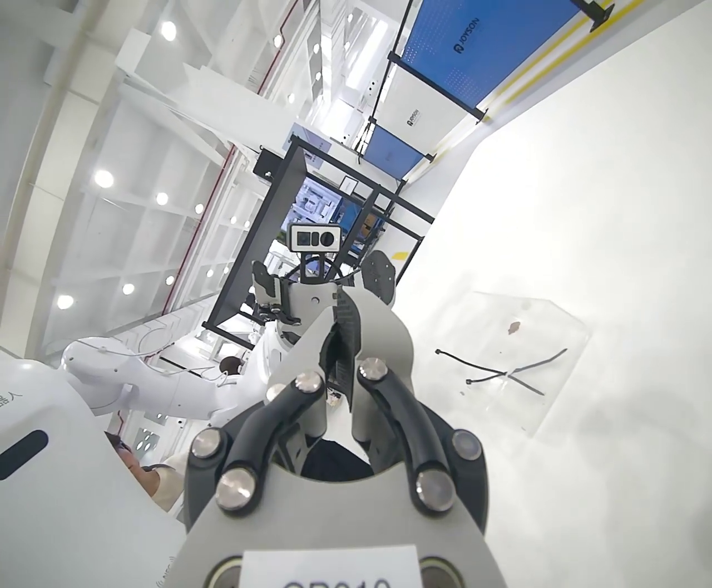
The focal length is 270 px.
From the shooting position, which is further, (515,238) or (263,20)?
(263,20)

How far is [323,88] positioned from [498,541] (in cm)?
638.1

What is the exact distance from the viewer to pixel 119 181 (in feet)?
9.317

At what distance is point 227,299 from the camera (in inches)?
40.06

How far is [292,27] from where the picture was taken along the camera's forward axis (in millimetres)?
4119

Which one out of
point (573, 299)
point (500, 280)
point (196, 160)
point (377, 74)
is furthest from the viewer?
point (377, 74)

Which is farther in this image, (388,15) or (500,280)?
(388,15)

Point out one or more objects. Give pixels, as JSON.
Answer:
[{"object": "clear sheet", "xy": [548, 328]}]

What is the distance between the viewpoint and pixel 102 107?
210.6 centimetres

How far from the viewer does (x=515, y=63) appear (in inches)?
69.31

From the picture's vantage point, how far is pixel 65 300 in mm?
2857

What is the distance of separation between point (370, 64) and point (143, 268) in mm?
5262

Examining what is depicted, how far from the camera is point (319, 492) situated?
0.062 metres

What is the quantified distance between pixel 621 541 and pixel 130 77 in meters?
3.712

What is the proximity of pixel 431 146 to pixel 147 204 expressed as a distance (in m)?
3.539

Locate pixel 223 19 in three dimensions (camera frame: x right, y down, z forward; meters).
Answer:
(-1.513, -3.404, 3.041)

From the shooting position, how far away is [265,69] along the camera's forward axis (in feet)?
13.727

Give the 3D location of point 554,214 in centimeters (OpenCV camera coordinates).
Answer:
(21.8, -8.4, 27.1)
